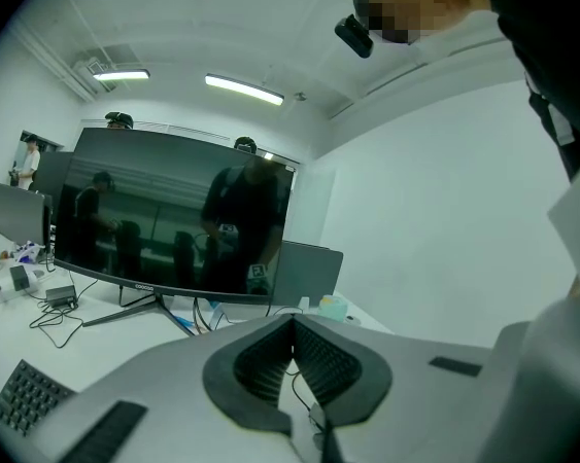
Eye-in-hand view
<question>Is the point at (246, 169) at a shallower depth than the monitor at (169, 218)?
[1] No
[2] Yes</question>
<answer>1</answer>
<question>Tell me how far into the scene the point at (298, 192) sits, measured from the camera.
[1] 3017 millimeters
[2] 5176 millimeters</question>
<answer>1</answer>
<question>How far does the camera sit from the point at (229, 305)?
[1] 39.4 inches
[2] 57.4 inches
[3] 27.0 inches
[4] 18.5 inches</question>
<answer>4</answer>
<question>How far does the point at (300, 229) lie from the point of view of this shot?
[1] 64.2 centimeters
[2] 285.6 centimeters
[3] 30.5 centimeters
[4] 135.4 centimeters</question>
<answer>2</answer>
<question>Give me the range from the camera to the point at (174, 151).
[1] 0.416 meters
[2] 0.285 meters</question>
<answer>2</answer>
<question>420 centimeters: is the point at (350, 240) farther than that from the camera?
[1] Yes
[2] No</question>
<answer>2</answer>
